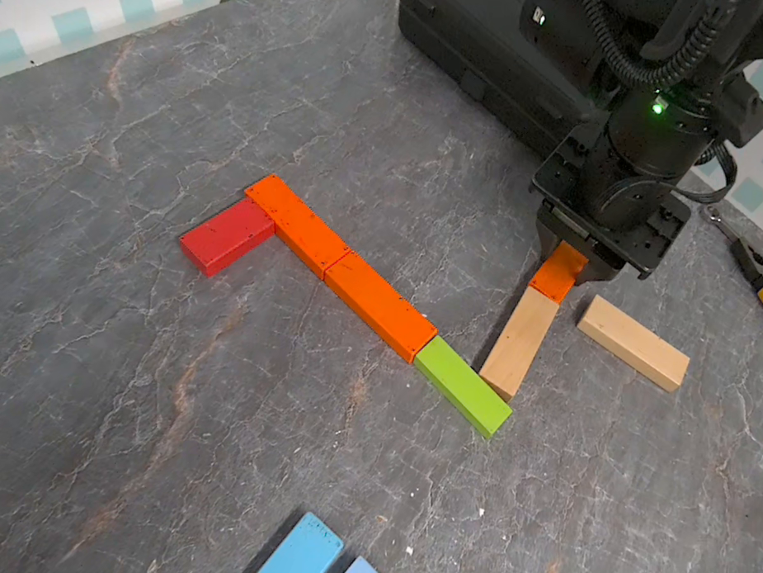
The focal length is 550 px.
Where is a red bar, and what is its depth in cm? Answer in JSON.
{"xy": [230, 238], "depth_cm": 40.0}
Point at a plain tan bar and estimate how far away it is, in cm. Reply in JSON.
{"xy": [520, 340], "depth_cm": 41.6}
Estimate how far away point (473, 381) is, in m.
0.392
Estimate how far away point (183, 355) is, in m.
0.365
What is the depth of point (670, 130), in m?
0.304
